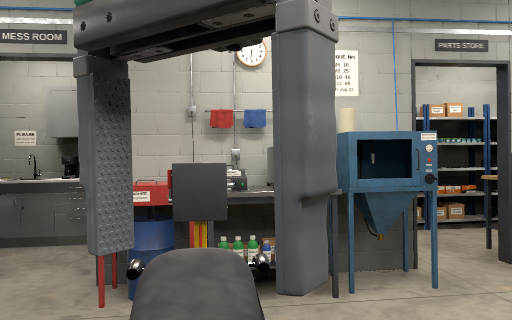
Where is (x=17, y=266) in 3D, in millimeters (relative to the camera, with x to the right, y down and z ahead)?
(-2652, 1184, 4554)

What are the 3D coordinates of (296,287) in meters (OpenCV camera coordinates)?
(0.015, 0.046, 0.148)

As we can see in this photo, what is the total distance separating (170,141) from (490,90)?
5.739 m

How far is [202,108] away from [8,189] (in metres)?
3.254

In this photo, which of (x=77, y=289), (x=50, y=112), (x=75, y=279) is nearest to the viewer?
(x=77, y=289)

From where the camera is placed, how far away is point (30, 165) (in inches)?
236.02

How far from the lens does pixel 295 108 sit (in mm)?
146

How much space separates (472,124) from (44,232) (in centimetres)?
676.1

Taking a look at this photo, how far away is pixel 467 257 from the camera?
4.642m

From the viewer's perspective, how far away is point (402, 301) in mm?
3285

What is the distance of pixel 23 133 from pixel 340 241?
4784 mm

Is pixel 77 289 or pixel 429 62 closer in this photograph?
pixel 77 289

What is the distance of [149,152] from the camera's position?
3.868m

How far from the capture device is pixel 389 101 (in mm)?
4167

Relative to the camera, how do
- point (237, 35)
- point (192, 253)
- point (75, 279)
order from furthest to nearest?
point (75, 279)
point (192, 253)
point (237, 35)

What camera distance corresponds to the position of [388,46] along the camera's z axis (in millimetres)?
4164

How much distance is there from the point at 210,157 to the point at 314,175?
3821mm

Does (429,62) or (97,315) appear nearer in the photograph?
(97,315)

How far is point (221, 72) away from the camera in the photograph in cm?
395.1

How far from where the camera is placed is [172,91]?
3892mm

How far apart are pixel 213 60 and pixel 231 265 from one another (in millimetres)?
3370

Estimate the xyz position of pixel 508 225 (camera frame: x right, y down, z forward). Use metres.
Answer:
(2.676, 0.694, 4.341)
